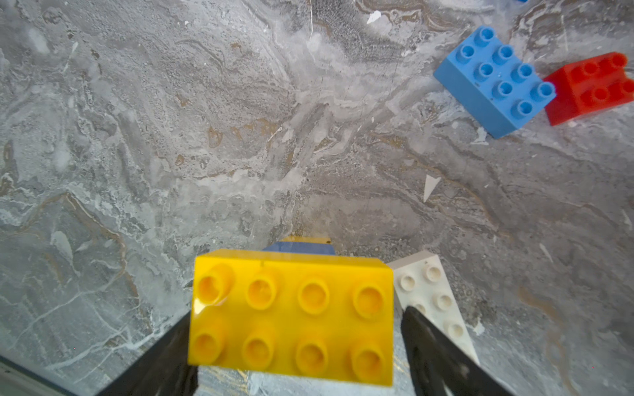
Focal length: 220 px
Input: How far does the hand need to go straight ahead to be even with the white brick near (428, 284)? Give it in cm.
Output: 3.7
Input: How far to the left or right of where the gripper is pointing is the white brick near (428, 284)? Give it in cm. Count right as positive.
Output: 7.6
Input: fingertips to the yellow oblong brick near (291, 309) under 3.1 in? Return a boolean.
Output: true
